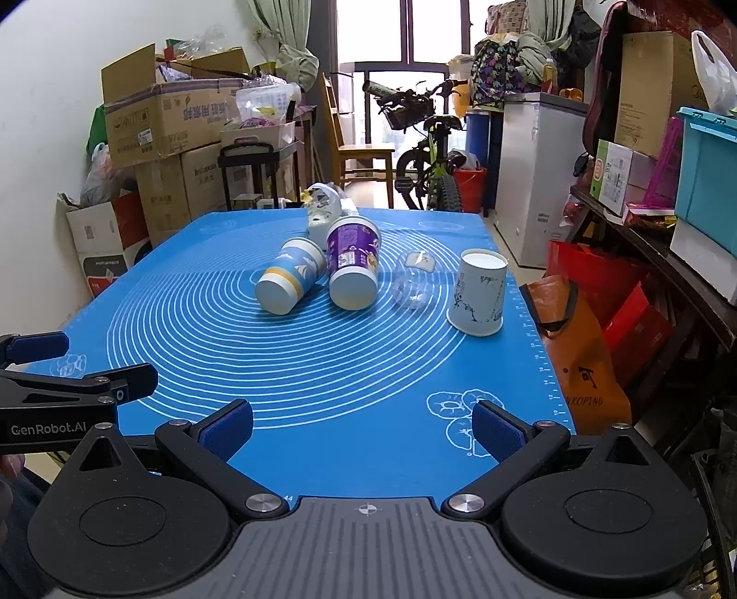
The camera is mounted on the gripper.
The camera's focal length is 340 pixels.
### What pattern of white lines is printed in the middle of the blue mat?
The white lines form a set of concentric curves, like rings spreading outward.

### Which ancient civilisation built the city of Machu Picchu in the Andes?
Machu Picchu was built by the Inca civilisation.

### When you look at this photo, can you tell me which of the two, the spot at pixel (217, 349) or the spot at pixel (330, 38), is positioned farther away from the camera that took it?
spot at pixel (330, 38)

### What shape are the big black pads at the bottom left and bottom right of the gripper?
Round, like discs

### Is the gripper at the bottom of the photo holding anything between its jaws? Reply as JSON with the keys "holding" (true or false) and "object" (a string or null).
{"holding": false, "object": null}

